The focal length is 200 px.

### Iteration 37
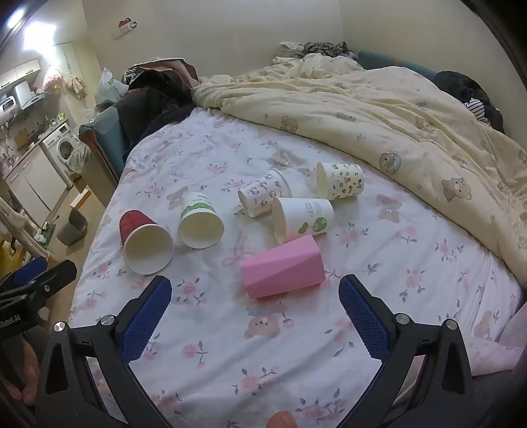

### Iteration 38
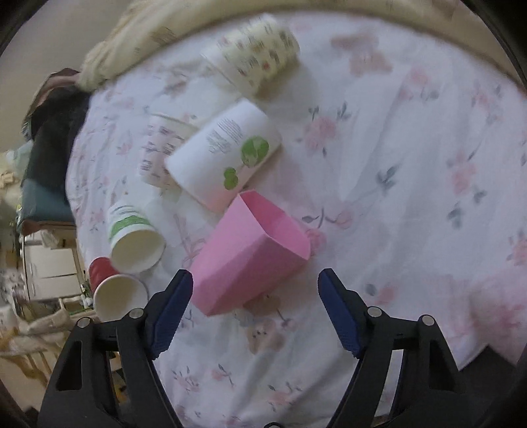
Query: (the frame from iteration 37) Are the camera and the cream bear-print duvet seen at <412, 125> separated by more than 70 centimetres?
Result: No.
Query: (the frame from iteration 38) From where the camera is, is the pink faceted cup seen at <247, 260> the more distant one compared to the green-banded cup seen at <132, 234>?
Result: No.
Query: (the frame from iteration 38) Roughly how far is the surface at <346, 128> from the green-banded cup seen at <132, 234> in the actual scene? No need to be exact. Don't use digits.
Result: Twenty-three centimetres.
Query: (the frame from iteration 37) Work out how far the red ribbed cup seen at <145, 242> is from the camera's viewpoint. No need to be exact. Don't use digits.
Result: Twenty-eight centimetres.
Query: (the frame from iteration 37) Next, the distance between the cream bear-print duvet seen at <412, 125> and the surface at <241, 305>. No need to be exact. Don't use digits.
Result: Fifty-nine centimetres.
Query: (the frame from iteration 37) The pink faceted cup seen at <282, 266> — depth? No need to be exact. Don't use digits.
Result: Twenty-three centimetres.
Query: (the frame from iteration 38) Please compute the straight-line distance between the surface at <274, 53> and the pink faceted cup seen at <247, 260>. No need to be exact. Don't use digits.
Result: Sixteen centimetres.
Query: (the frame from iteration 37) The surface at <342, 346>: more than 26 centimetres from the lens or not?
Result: No.
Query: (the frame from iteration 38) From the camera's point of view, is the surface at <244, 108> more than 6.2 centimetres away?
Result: Yes.
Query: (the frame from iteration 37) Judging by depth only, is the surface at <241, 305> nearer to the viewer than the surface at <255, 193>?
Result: Yes.
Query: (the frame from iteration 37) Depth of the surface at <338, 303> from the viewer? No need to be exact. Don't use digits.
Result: Twenty-two centimetres.
